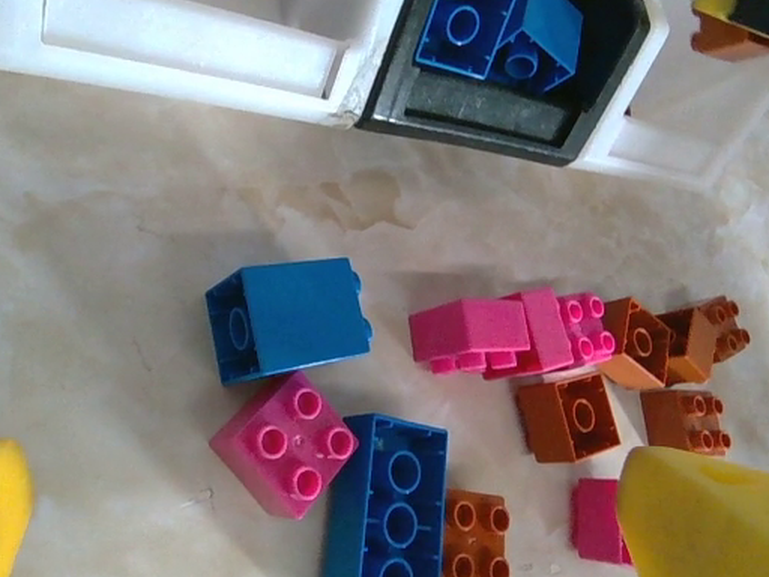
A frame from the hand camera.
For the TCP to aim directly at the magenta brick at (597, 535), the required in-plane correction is 4 inches right and 5 inches down.
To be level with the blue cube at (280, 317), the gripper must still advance 3 inches.
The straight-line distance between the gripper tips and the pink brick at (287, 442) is 3 inches.
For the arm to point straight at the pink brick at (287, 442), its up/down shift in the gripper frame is 2 inches down.
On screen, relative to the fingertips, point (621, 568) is lower.
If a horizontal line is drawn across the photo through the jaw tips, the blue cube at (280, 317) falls above it.
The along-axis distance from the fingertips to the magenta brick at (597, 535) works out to 4 inches.
